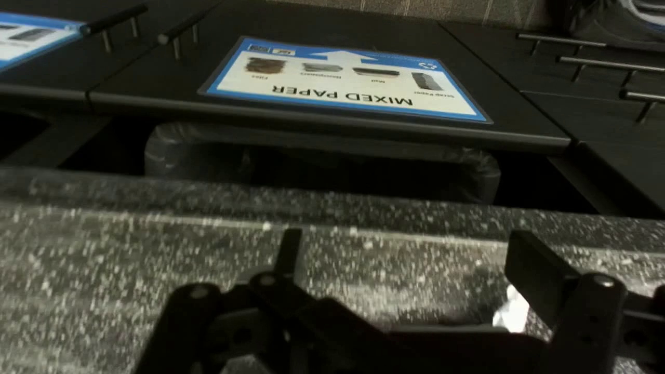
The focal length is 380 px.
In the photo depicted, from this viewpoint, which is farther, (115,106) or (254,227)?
(115,106)

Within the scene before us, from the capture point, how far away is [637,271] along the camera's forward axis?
0.217 m

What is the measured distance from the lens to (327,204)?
213 millimetres

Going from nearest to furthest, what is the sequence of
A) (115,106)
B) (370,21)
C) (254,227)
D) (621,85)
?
(254,227) < (115,106) < (621,85) < (370,21)

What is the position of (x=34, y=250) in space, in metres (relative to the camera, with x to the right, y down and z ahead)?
(-0.159, 0.032, 0.202)

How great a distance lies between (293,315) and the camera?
3.57 inches

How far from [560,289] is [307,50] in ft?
1.587

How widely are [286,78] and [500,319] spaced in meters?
0.316

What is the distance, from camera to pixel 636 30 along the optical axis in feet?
2.420

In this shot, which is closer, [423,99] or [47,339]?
[47,339]

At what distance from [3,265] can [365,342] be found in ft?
0.744

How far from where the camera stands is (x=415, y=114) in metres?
0.381

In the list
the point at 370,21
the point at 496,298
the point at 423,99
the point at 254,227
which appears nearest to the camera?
the point at 254,227

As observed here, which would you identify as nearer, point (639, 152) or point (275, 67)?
point (639, 152)

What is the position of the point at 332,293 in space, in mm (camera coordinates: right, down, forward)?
(-1, 62, 226)

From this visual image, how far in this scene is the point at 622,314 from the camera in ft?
0.307

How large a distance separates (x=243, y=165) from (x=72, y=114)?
0.167 meters

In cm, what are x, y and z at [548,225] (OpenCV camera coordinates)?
(12.4, 2.1, 22.1)

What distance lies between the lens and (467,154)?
38.9 centimetres

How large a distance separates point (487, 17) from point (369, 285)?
911mm

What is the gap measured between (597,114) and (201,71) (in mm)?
447

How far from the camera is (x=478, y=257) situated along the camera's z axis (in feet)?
0.693

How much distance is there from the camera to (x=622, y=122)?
421 mm
